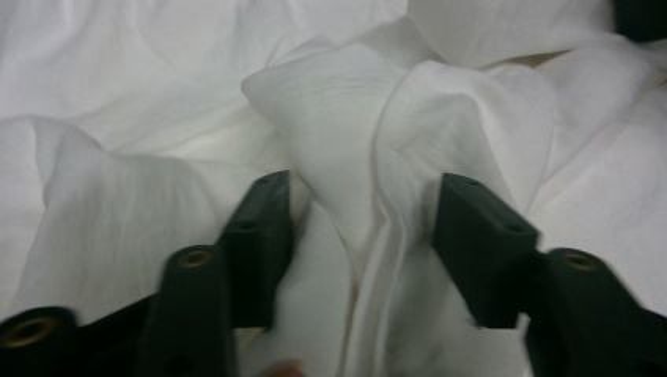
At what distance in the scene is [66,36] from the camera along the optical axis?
0.686 ft

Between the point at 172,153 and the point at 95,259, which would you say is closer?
the point at 95,259

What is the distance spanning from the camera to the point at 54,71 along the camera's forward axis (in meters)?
0.198

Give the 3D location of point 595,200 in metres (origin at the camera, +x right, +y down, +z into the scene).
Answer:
(0.107, 0.005, 0.138)

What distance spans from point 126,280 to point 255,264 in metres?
0.081

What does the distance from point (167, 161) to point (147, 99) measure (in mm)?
61

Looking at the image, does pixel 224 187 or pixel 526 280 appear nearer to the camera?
pixel 526 280

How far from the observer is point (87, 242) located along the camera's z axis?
0.133 m

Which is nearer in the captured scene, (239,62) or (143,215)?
(143,215)

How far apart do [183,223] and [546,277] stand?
0.399 feet

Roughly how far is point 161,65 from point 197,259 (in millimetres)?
178

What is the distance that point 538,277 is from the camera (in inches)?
2.67

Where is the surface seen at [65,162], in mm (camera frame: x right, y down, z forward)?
(-122, -12, 154)

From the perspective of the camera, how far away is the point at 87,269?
127 mm

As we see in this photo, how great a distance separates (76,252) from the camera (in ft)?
0.426

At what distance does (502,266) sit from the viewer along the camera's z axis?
0.072m

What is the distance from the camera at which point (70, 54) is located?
203mm
